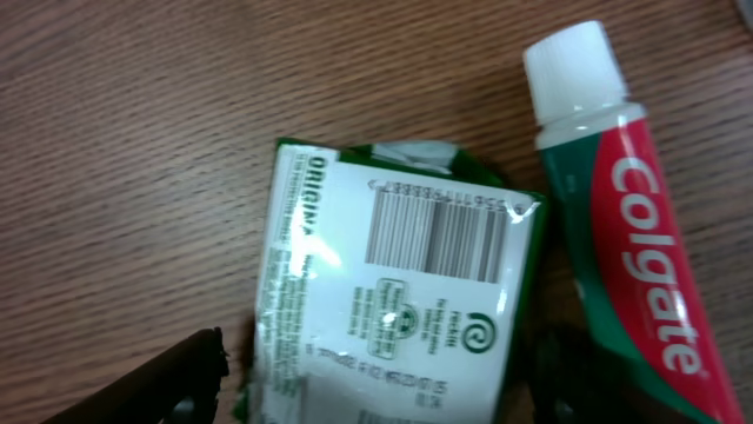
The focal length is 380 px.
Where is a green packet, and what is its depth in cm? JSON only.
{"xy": [404, 239], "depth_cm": 7.5}
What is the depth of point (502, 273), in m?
0.073
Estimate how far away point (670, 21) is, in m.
0.095
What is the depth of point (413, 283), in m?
0.075
